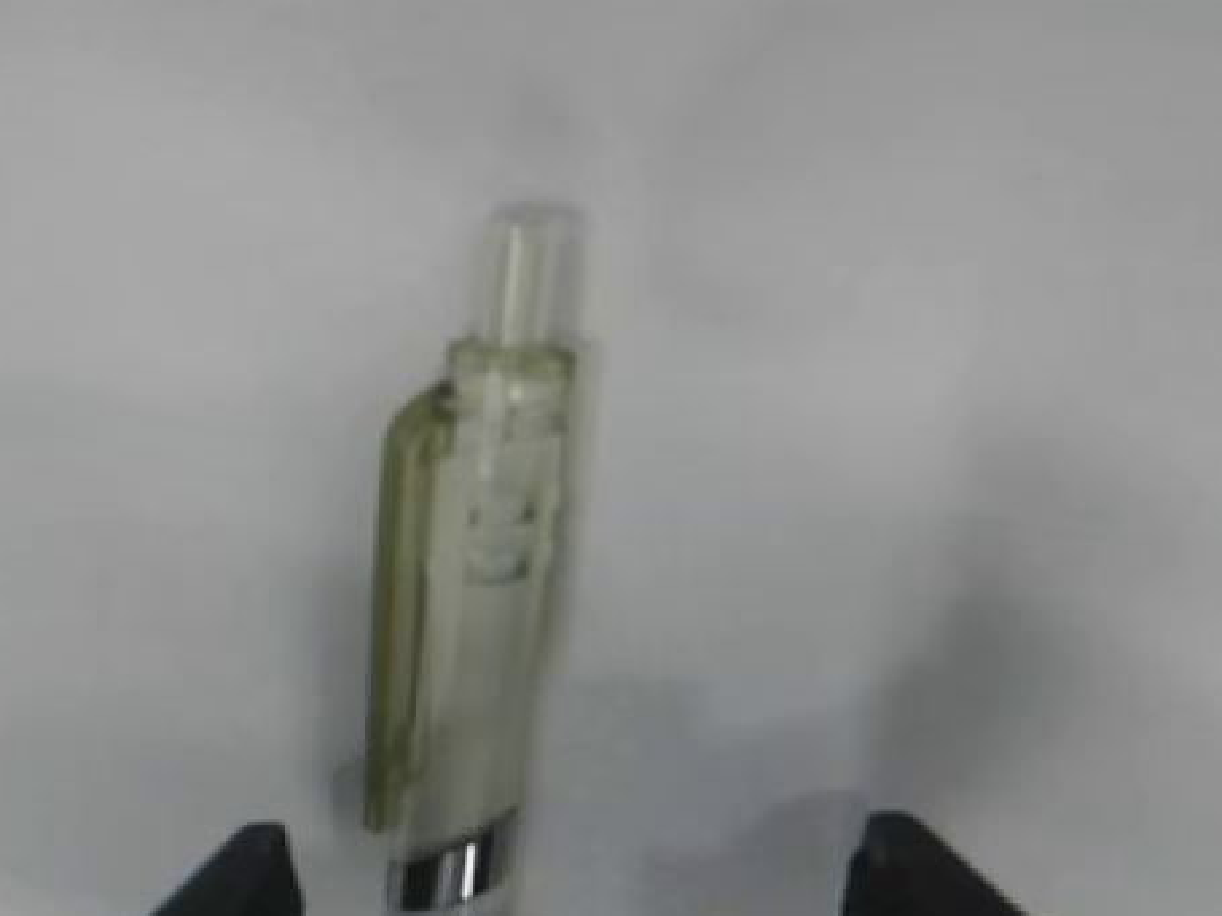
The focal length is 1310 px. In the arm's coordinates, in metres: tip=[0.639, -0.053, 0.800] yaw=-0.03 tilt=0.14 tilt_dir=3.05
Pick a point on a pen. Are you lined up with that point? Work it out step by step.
Pen: pixel (465, 796)
Going straight down, the gripper lands at: (572, 809)
Offset right in the picture ≈ -0.008 m
Offset up in the picture ≈ 0.006 m
Picture right, in the arm's axes = (cos(yaw), sin(yaw)) = (cos(-0.03), sin(-0.03)) = (1.000, -0.030)
Picture up, in the arm's axes = (-sin(yaw), cos(yaw)) = (0.030, 1.000)
Move = offset right · picture right + offset up · picture up = -0.008 · (1.000, -0.030) + 0.006 · (0.030, 1.000) = (-0.008, 0.006) m
Goal = tip + move = (0.639, -0.053) + (-0.008, 0.006) = (0.631, -0.047) m
Distance to move = √((-0.008)² + 0.006²) = 0.010 m
Lined up (within 0.02 m)? 0.010 < 0.02, so yes
